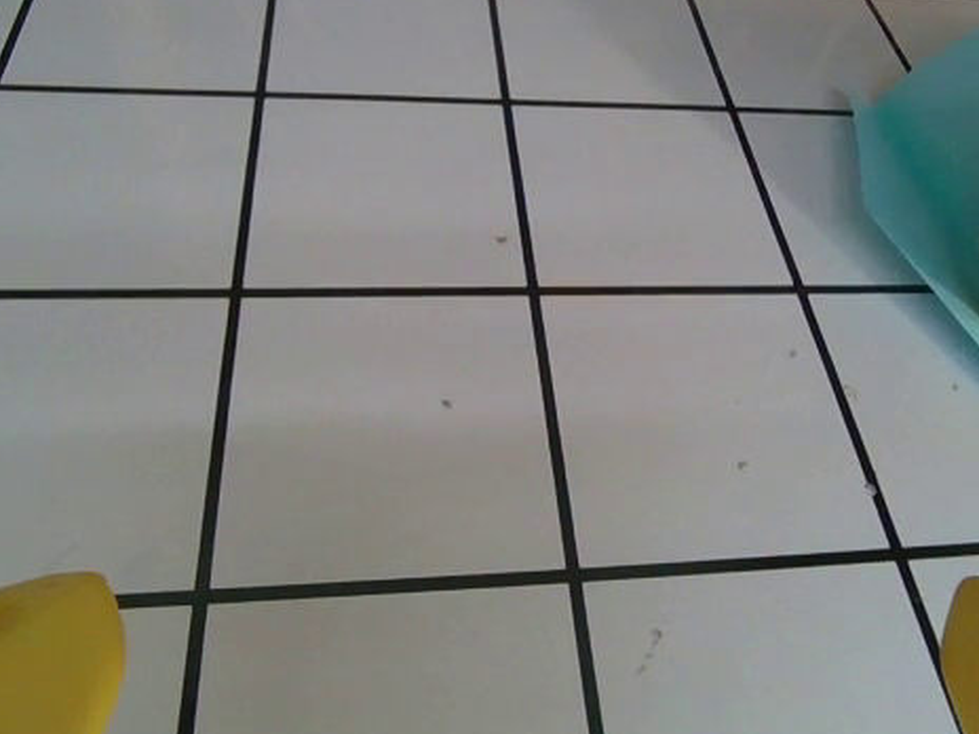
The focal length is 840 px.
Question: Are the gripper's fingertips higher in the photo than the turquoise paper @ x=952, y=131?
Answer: no

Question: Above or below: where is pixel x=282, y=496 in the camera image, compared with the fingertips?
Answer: above

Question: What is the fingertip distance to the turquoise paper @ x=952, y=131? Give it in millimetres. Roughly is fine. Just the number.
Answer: 336

